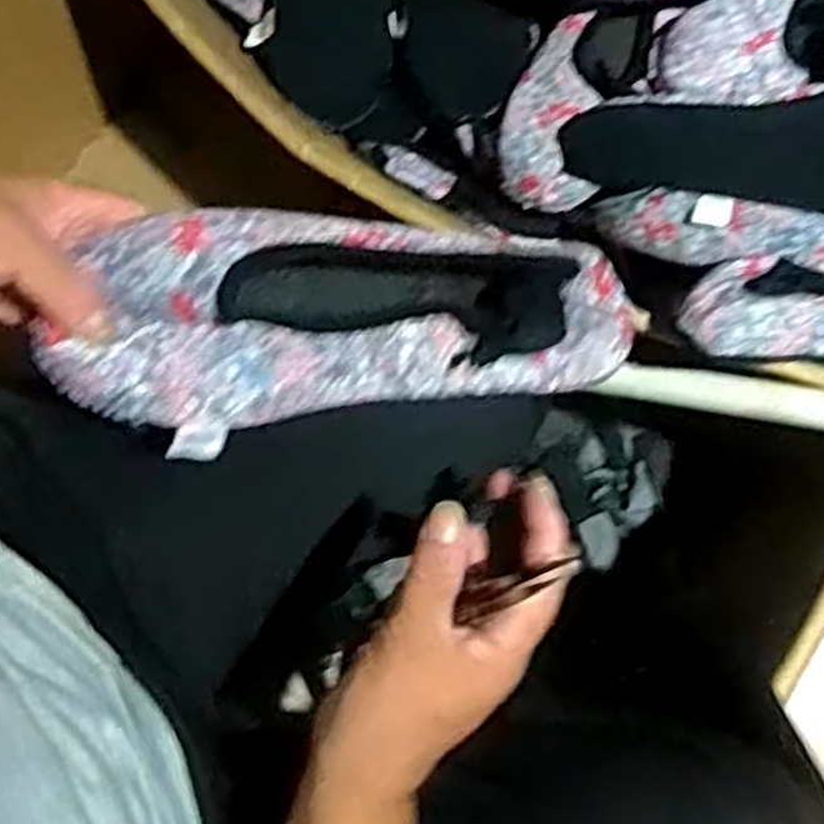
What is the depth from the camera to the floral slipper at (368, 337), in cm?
41.3
